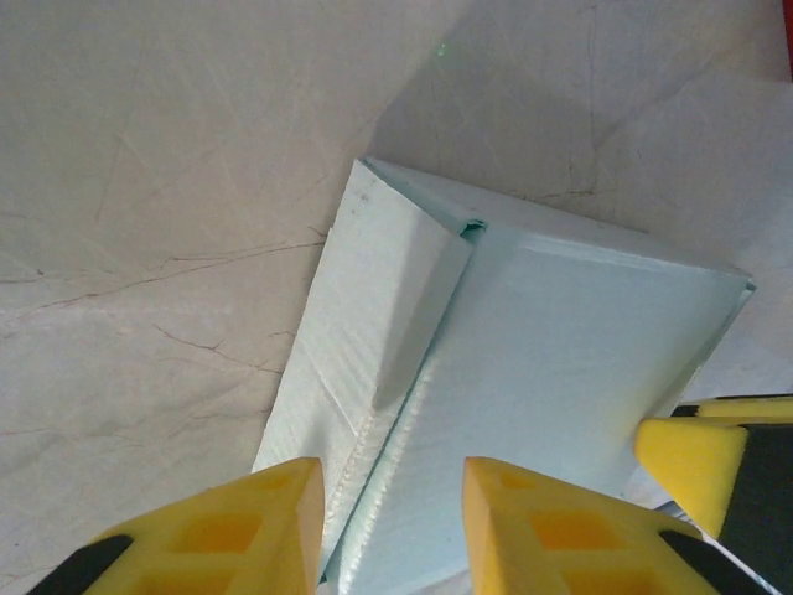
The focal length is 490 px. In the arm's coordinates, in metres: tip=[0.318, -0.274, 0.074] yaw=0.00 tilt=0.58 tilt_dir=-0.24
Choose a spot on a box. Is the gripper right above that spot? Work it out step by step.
Box: pixel (570, 360)
Going straight down, the gripper lands at: (361, 440)
Error right in the picture: about 0.054 m
Error up in the picture: about 0.002 m
Picture right, in the arm's axes = (cos(yaw), sin(yaw)) = (cos(0.00), sin(0.00)) = (1.000, 0.000)
Picture up, in the arm's axes = (-sin(yaw), cos(yaw)) = (0.000, 1.000)
Move = error right * picture right + error up * picture up = 0.054 * (1.000, 0.000) + 0.002 * (0.000, 1.000) = (0.054, 0.002) m
New position = tip + move = (0.318, -0.274) + (0.054, 0.002) = (0.372, -0.272) m
Distance to move = sqrt(0.054^2 + 0.002^2) = 0.054 m
Lined up (within 0.02 m)? 0.054 >= 0.02, so no
